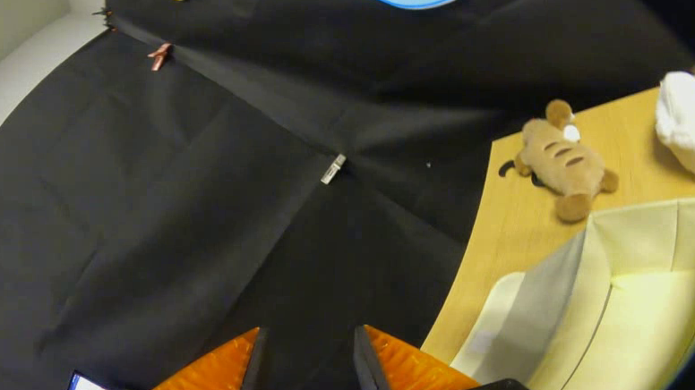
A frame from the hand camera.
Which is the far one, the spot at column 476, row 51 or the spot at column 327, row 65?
the spot at column 327, row 65
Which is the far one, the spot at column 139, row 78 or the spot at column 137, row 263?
the spot at column 139, row 78
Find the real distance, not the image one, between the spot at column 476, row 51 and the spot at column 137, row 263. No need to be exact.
95 cm
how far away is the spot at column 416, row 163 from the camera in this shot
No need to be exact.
80 cm
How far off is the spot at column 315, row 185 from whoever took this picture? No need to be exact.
79 cm
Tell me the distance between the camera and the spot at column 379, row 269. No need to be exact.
79 cm
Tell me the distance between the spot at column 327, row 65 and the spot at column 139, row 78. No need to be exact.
62 cm
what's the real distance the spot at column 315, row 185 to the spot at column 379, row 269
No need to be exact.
32 cm
